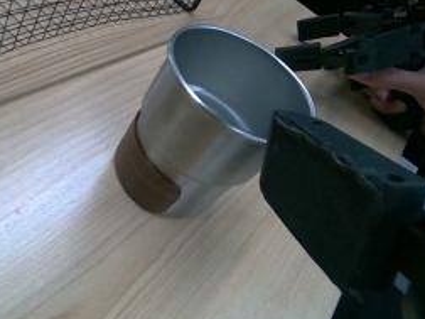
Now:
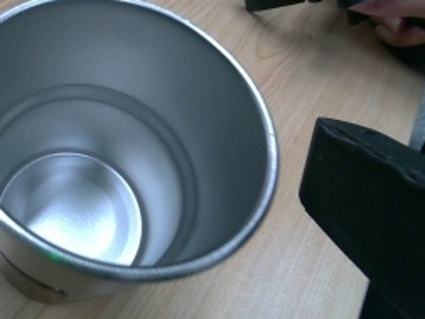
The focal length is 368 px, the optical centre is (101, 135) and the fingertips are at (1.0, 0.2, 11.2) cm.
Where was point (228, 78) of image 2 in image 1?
[288, 85]
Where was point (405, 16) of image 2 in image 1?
[391, 88]
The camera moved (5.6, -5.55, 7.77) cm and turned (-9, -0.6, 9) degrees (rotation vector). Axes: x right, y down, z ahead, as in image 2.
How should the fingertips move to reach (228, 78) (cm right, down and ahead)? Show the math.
In image 1: (288, 85)
Lens distortion: small
Corrected for the turn = (288, 85) rotated by (9, 0.6, -9) degrees = (285, -7)
Disparity in y = -7 − 78 = -85 px
Pixels from centre = -7 − 135 = -142 px
Depth = (focal length × move down − pixels from centre × move ahead) ÷ disparity = (368 × (-5.55) − (-142) × 7.77) ÷ (-85) = (-2042.4 − (-1103.34)) ÷ (-85) = -939.06 ÷ (-85) = 11.0 cm
Right of the camera = (x − centre x) × depth ÷ focal length = (228 − 101) × 11.0 ÷ 368 = 3.8 cm
Down from the camera = (y − centre y) × depth ÷ focal length = (78 − 135) × 11.0 ÷ 368 = -1.7 cm
Offset = (right, down, depth) − fingertips = (3.8, -1.7, 11.0) − (1.0, 0.2, 11.2) = (2.8, -1.9, -0.2) cm
Is that point where the fingertips would close? no
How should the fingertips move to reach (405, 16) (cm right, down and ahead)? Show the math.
In image 1: (391, 88)
Lens distortion: small
Corrected for the turn = (391, 88) rotated by (9, 0.6, -9) degrees = (394, -21)
Disparity in y = -21 − 16 = -37 px
Pixels from centre = -21 − 135 = -156 px
Depth = (focal length × move down − pixels from centre × move ahead) ÷ disparity = (368 × (-5.55) − (-156) × 7.77) ÷ (-37) = (-2042.4 − (-1212.12)) ÷ (-37) = -830.28 ÷ (-37) = 22.4 cm
Right of the camera ≈ 18.8 cm
Down from the camera ≈ -7.4 cm
Offset = (right, down, depth) − fingertips = (18.8, -7.4, 22.4) − (1.0, 0.2, 11.2) = (17.8, -7.6, 11.2) cm
Is that point where the fingertips would close? no
